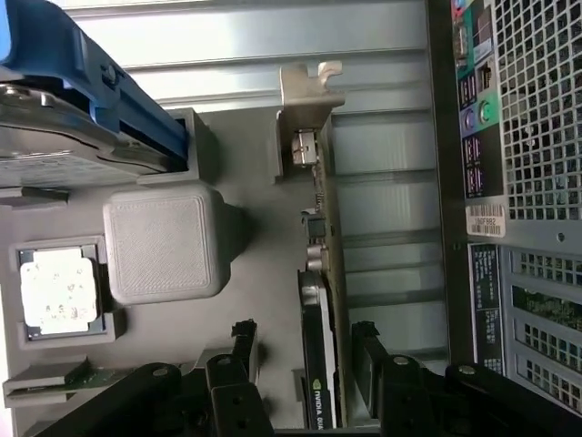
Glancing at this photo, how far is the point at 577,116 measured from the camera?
13.3cm

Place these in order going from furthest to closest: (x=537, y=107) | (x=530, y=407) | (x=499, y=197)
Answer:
1. (x=499, y=197)
2. (x=537, y=107)
3. (x=530, y=407)

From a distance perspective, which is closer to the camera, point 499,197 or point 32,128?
point 32,128

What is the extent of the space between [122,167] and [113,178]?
0.037 m

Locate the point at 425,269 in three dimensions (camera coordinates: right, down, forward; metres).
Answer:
(0.089, 0.030, 0.234)

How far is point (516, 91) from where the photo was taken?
0.540 ft

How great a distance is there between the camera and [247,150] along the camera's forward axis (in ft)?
0.749

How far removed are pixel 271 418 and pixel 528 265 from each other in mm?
180

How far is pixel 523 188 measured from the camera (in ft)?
0.544

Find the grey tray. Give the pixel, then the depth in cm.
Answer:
(245, 273), 22.9 cm

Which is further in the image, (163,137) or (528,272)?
(528,272)

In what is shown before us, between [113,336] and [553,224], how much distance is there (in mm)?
235

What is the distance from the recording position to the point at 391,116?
232 millimetres

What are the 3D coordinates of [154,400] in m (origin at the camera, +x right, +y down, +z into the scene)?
(-0.034, 0.044, 0.089)

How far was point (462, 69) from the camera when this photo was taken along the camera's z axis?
20.6 centimetres

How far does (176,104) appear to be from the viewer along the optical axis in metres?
0.231

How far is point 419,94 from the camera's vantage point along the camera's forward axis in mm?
232

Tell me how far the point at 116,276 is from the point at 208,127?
0.159 meters
